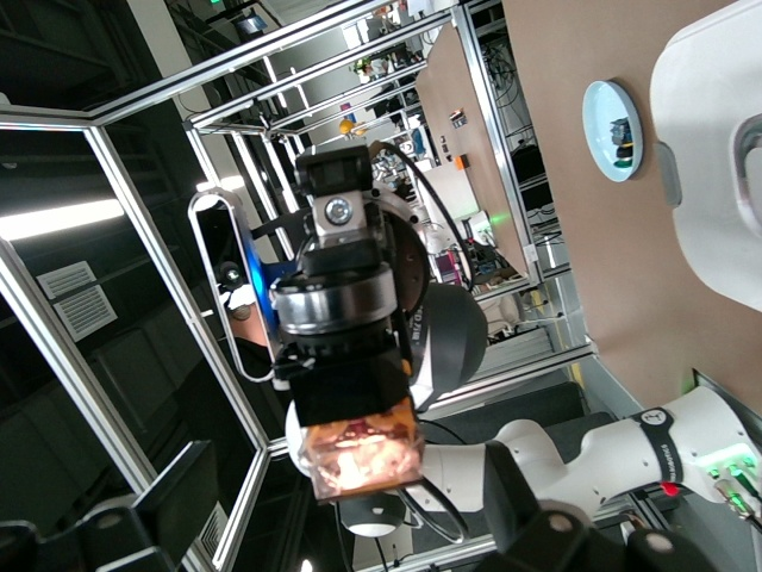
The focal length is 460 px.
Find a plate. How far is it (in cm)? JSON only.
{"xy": [607, 104], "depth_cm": 77.3}
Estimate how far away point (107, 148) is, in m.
1.288
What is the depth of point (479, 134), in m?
2.087
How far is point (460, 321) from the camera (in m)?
0.400
